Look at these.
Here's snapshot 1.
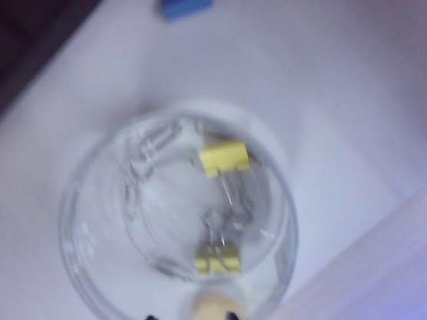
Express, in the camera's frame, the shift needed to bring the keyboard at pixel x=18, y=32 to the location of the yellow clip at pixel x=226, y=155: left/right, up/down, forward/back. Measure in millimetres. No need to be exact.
103 mm to the right / 60 mm down / 15 mm forward

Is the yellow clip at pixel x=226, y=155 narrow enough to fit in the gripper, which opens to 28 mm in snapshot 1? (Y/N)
Y

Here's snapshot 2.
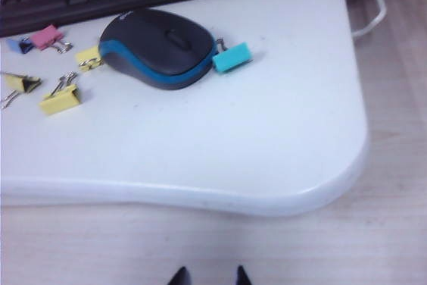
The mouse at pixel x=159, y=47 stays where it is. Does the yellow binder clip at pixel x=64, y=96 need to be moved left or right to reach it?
Right

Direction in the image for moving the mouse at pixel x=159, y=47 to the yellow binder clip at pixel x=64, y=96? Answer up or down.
Down

